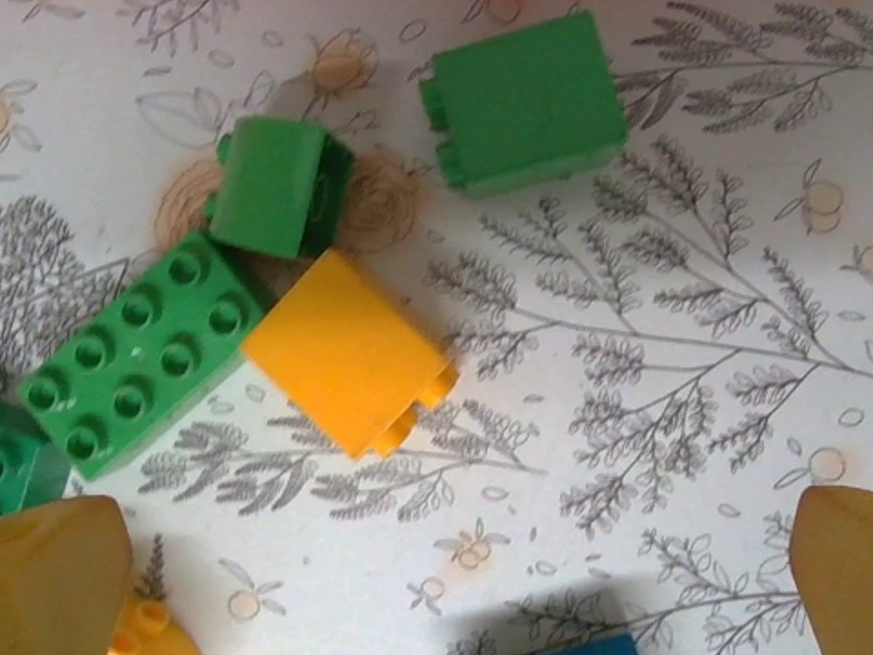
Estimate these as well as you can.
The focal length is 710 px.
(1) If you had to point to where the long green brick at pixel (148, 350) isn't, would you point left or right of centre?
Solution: Right.
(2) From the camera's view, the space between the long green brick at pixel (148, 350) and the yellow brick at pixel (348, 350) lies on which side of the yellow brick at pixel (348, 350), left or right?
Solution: Left.
